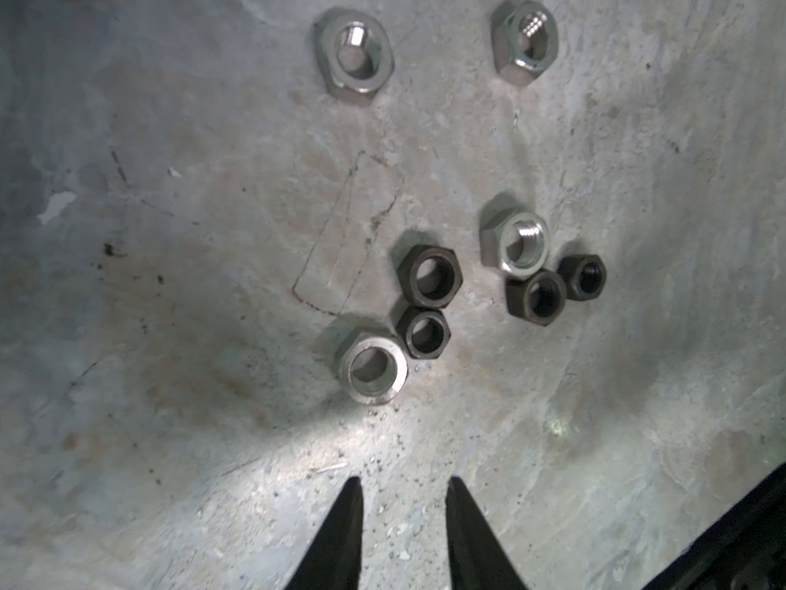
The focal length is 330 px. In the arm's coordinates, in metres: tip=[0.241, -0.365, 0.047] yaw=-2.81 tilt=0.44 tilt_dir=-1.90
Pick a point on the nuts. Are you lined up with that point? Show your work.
Nuts: pixel (407, 279)
Going straight down, the gripper lands at: (374, 426)
Error right in the image ≈ 0.009 m
Error up in the image ≈ 0.055 m
Image right, in the arm's axes = (cos(yaw), sin(yaw)) = (cos(-2.81), sin(-2.81)) = (-0.946, -0.326)
Image up, in the arm's axes = (-sin(yaw), cos(yaw)) = (0.326, -0.946)
Move = error right * image right + error up * image up = 0.009 * (-0.946, -0.326) + 0.055 * (0.326, -0.946) = (0.009, -0.055) m
Target = tip + move = (0.241, -0.365) + (0.009, -0.055) = (0.250, -0.420) m
Distance to move = sqrt(0.009^2 + (-0.055)^2) = 0.056 m
Lined up (within 0.02 m)? 0.056 >= 0.02, so no
